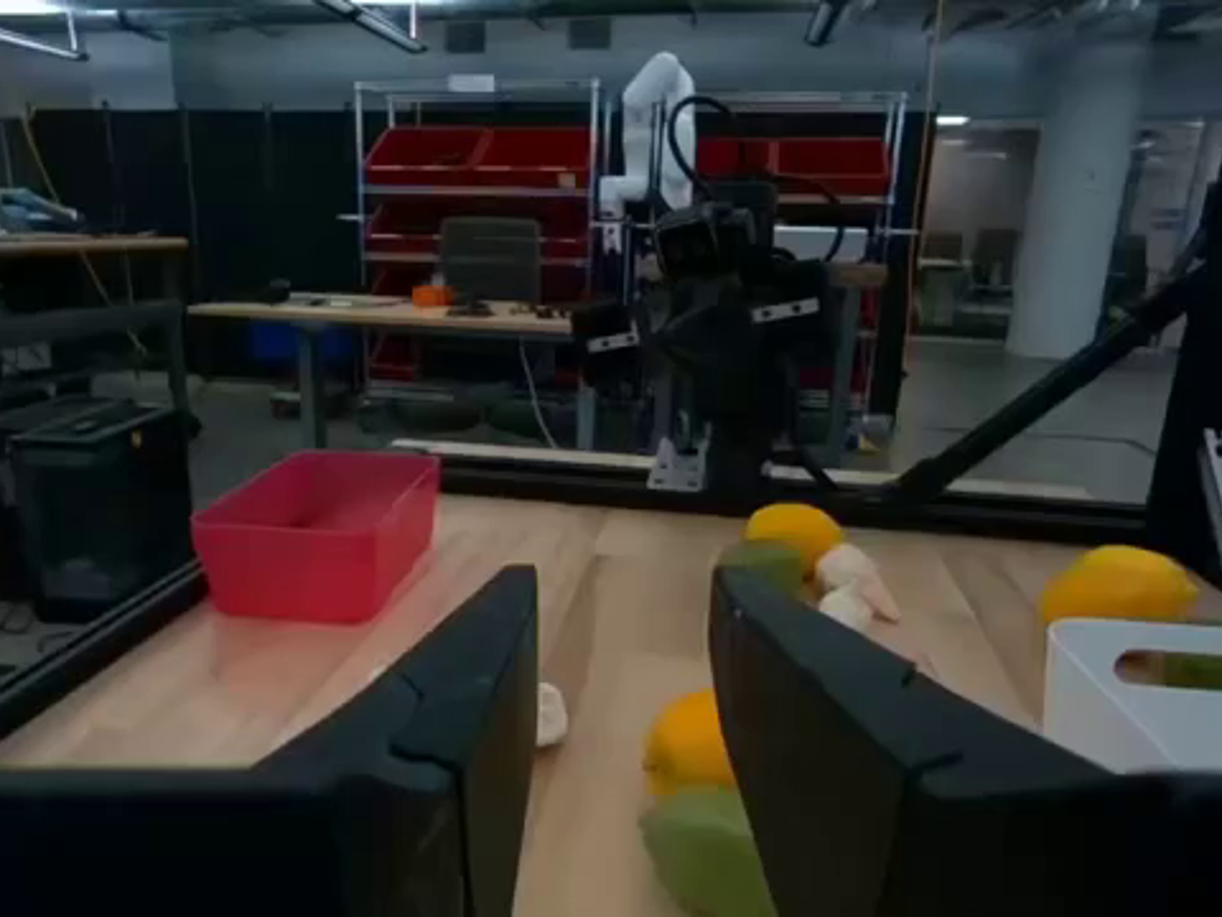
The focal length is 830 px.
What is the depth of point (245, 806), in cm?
3.5
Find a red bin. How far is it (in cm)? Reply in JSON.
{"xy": [314, 536], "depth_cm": 51.5}
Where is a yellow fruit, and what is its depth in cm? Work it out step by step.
Position in the image: (1129, 584)
Opposite edges: (1049, 585), (1192, 582)
Size in pixels = sqrt((1192 - 1049)**2 + (585 - 582)**2) = 143 px
Real size ~ 8.9 cm
Depth = focal length * real size / size in pixels = 830 * 8.9 / 143 = 51.7 cm
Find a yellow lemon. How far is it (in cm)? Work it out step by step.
Position in the image: (790, 523)
Opposite edges: (759, 511), (831, 549)
Size in pixels = sqrt((831 - 759)**2 + (549 - 511)**2) = 81 px
Real size ~ 5.8 cm
Depth = focal length * real size / size in pixels = 830 * 5.8 / 81 = 59.4 cm
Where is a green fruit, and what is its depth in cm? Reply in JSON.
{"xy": [693, 826], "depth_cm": 30.5}
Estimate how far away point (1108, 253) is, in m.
4.453
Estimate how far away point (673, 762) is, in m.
0.346
